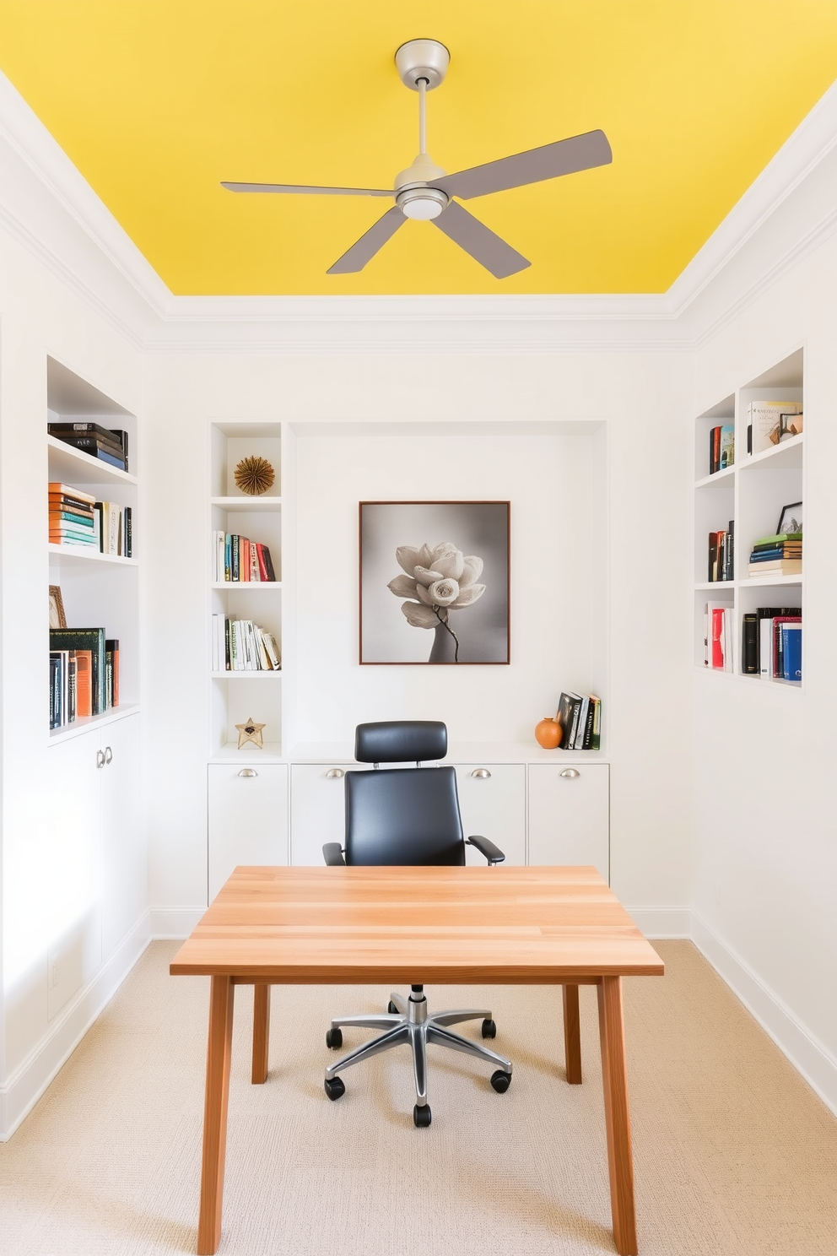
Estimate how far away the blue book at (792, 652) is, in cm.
264.6
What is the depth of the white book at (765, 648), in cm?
283.2
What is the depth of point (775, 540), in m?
2.69
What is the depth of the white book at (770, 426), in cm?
290.0
